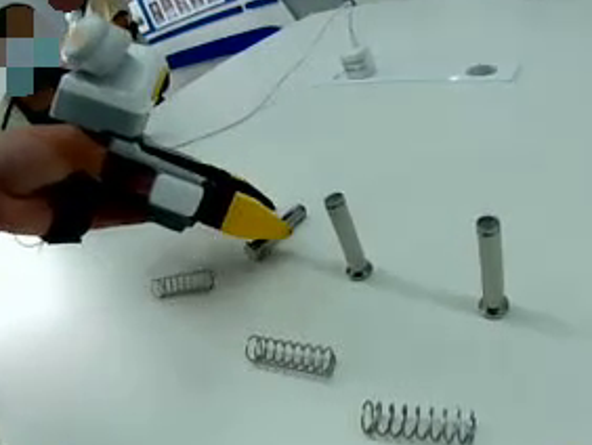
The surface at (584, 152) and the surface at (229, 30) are 123 in apart.
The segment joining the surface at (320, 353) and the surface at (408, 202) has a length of 6 in.
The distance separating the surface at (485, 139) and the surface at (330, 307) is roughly 8 in.
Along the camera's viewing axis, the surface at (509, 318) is 8 in out.
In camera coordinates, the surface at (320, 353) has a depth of 9 in.
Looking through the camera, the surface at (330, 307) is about 10 in away.
